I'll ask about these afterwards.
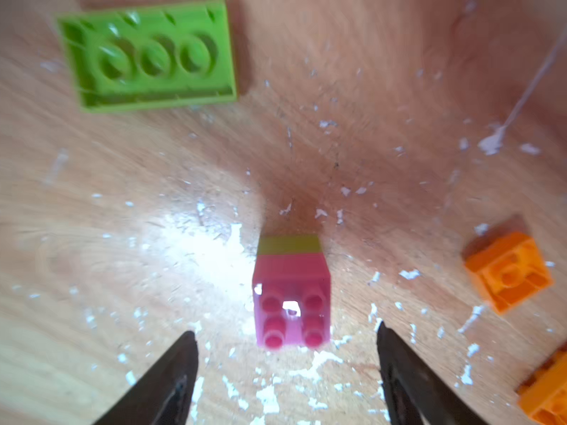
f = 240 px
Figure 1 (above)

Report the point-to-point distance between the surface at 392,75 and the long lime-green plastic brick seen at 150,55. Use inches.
4.2
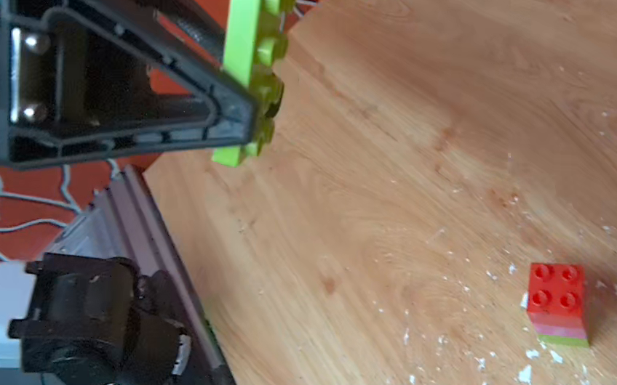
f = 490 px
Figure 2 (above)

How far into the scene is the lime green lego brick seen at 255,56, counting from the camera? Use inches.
6.6
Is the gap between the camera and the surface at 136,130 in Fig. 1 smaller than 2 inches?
Nope
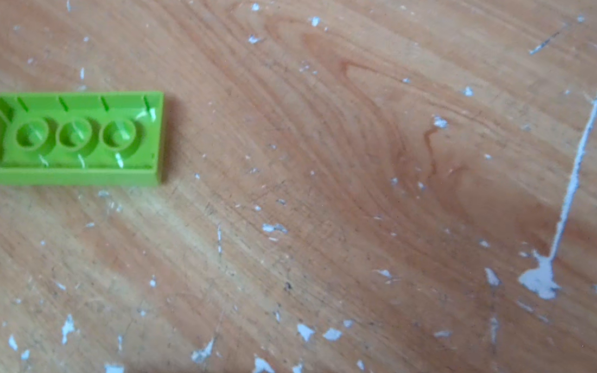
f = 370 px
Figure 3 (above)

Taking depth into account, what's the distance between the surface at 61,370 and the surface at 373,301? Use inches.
4.0
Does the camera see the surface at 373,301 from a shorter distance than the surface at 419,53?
Yep
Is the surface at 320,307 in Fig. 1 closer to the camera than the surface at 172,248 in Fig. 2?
Yep
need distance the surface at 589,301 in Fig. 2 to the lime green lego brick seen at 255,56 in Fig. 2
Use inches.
11.2
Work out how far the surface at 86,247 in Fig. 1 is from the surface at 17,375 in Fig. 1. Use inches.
4.1
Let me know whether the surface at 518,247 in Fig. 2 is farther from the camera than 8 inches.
Yep
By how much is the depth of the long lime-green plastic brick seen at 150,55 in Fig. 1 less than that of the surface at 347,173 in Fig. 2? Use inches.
15.9
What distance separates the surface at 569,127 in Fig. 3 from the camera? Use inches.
6.7
